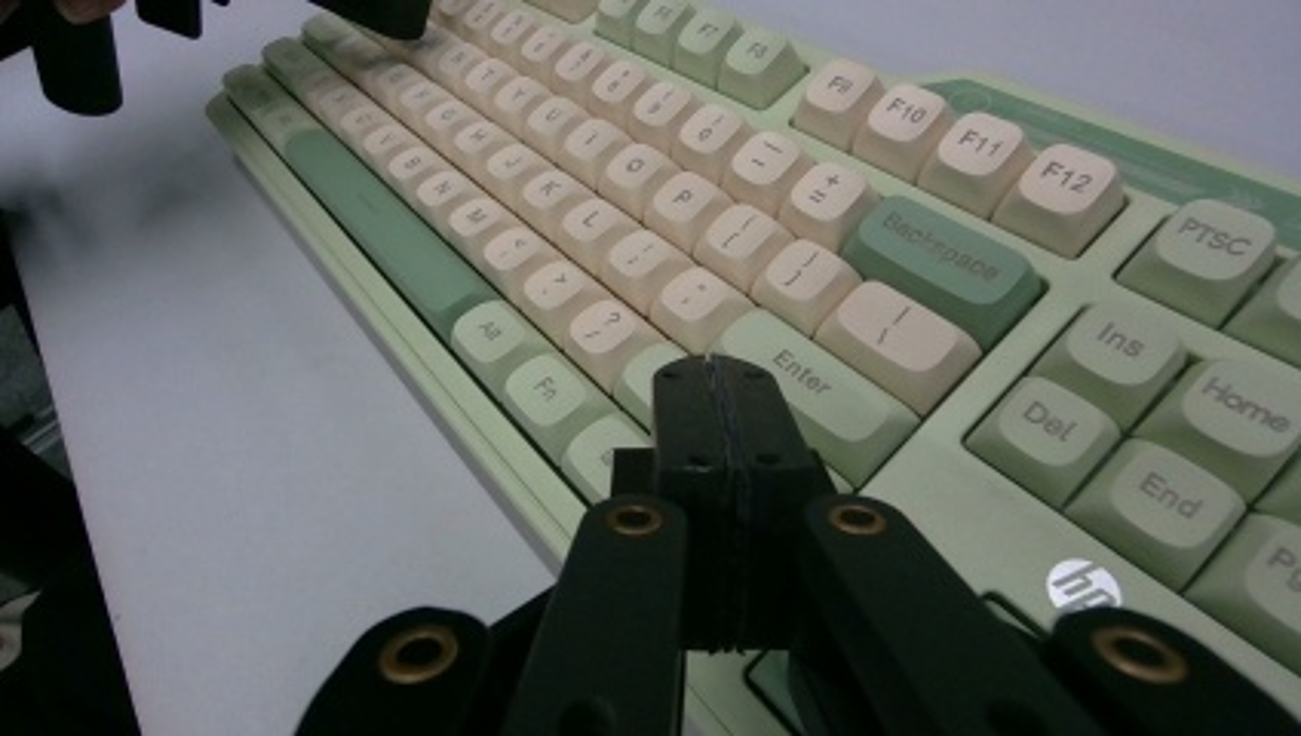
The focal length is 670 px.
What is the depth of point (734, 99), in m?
0.18
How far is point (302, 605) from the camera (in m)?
0.16
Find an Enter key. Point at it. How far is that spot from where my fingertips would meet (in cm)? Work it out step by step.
Where the fingertips would meet: pixel (702, 406), depth ~ 11.2 cm
Enter key: pixel (805, 381), depth ~ 12.8 cm
Ahead = object depth - fingertip depth = 12.8 - 11.2 = 1.6 cm
Right of the fingertips ~ 2.1 cm
Down from the fingertips ~ -0.4 cm
Straight-line distance = sqrt(ahead**2 + right**2 + down**2) = sqrt(1.6**2 + 2.1**2 + (-0.4)**2) = 2.7 cm
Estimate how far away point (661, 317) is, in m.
0.15
